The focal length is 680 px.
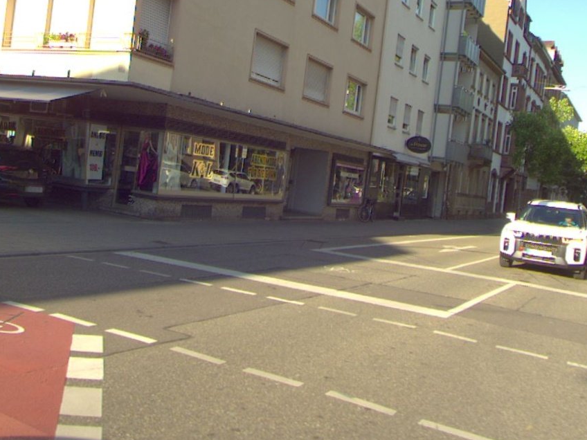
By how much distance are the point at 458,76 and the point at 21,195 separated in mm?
28049

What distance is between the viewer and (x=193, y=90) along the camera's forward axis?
17542 millimetres

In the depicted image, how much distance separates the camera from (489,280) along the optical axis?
13993 millimetres

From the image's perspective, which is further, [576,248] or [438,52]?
[438,52]

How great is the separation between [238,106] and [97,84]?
6124 millimetres

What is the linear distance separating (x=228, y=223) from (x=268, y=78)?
484cm

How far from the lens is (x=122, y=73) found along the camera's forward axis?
15.2 m

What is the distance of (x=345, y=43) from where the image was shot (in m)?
26.1

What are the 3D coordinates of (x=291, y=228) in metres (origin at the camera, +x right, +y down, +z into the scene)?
(-0.09, 0.24, 21.41)

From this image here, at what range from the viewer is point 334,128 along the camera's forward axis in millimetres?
26186

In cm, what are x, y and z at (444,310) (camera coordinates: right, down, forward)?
(202, 117, 955)

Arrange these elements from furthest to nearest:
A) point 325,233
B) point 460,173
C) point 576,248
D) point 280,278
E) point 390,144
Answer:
point 460,173 → point 390,144 → point 325,233 → point 576,248 → point 280,278

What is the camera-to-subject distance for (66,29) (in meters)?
16.4

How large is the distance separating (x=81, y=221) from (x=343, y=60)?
1430 cm

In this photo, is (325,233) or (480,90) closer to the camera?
(325,233)

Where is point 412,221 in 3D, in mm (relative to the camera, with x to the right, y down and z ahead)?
(6238, 2, 36974)

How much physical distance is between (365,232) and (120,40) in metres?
12.4

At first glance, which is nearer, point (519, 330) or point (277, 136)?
point (519, 330)

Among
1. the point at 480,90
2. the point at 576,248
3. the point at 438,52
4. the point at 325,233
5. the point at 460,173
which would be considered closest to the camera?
the point at 576,248

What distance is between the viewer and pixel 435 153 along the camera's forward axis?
125 feet

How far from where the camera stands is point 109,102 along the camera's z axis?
1749 cm

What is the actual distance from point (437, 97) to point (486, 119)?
1393 cm

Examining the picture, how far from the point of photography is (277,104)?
2177 centimetres
